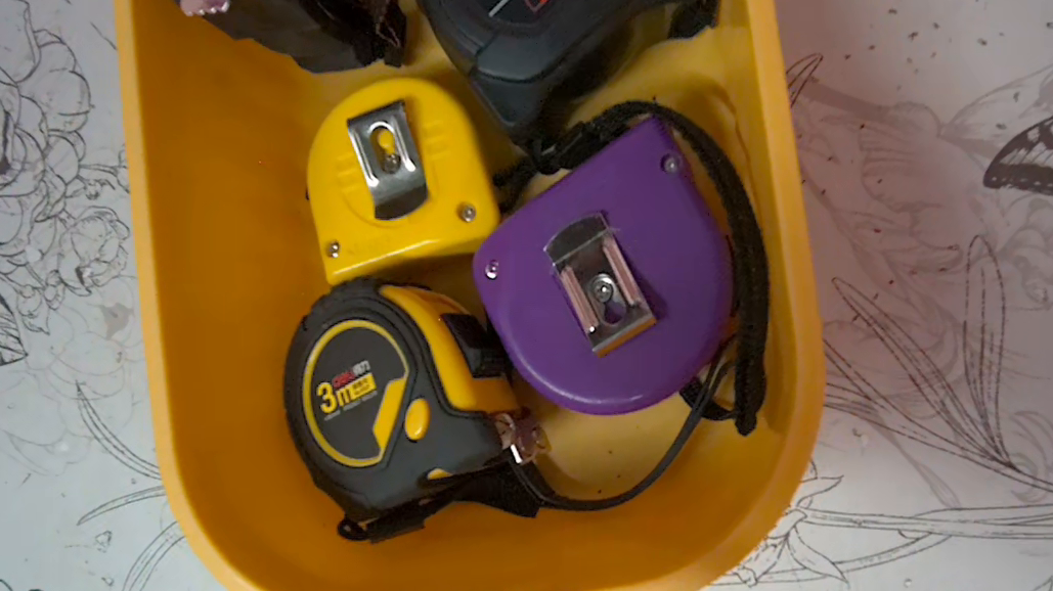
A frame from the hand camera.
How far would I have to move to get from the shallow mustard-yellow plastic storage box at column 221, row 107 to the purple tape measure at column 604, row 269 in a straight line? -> 122 mm
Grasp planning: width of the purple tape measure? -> 66 mm
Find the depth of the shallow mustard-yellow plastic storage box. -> 202 mm
